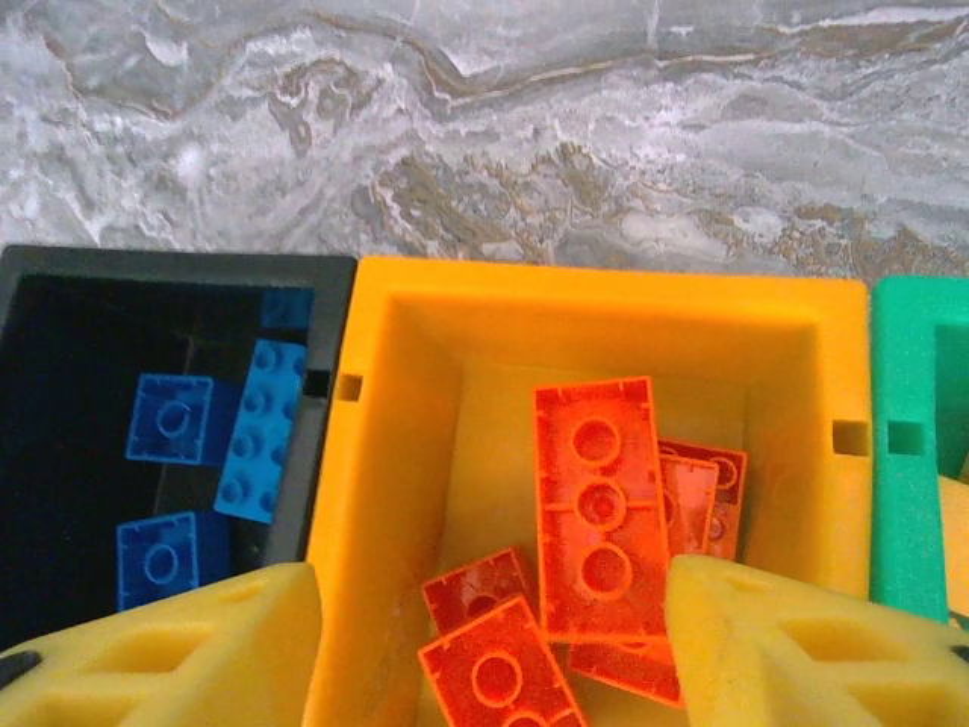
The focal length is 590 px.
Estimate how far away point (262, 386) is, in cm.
21.5
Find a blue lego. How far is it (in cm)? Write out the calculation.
Pixel: (267, 409)
Edges: (242, 517), (283, 343)
Size in pixels = sqrt((283 - 242)^2 + (517 - 343)^2) = 179 px
Physical size: about 6.3 cm
Depth = focal length * physical size / size in pixels = 590 * 6.3 / 179 = 20.8 cm
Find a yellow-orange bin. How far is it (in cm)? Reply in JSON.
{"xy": [754, 362], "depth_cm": 16.3}
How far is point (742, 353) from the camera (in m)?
0.156
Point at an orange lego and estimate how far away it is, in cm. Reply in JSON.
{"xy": [492, 673], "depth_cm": 15.6}
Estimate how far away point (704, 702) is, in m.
0.080
